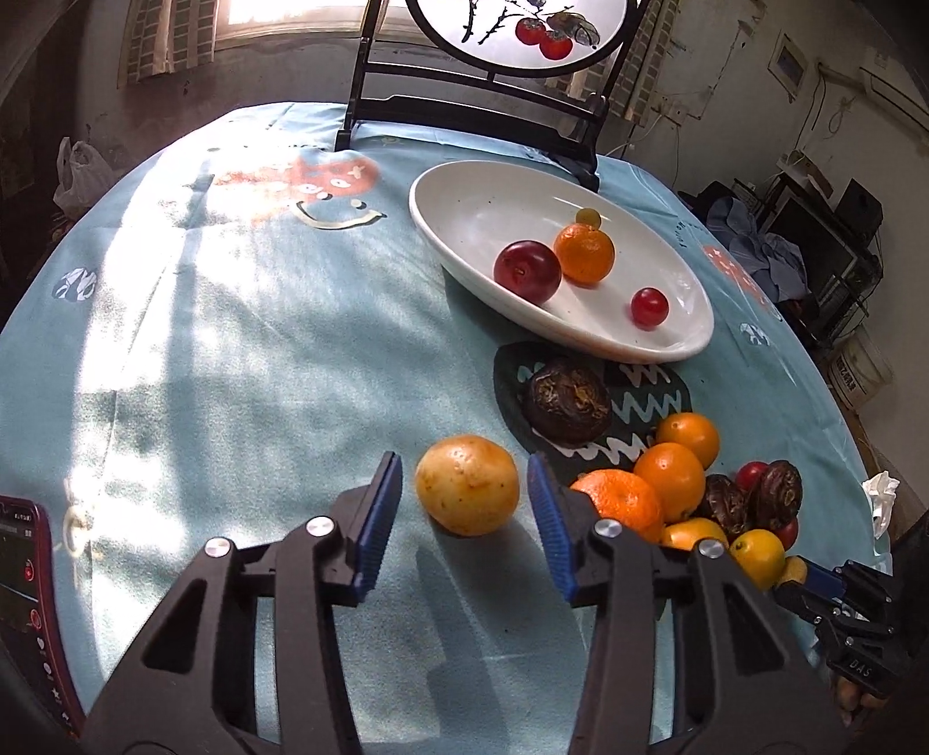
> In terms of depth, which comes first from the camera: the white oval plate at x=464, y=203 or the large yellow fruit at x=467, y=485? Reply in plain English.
In this photo, of the white oval plate at x=464, y=203 and the large yellow fruit at x=467, y=485, the one closer to the camera is the large yellow fruit.
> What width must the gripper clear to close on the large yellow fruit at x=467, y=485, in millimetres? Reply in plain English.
The breadth of the large yellow fruit at x=467, y=485 is about 36 millimetres.
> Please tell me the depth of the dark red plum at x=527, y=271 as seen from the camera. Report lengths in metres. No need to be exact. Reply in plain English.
Measured from the camera, the dark red plum at x=527, y=271 is 0.19 metres away.
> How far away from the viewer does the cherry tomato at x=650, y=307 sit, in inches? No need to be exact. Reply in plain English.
From the viewpoint of this photo, the cherry tomato at x=650, y=307 is 9 inches away.
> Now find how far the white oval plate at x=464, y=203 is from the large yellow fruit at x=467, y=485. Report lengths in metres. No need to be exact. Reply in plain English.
The straight-line distance between the large yellow fruit at x=467, y=485 and the white oval plate at x=464, y=203 is 0.25 metres.
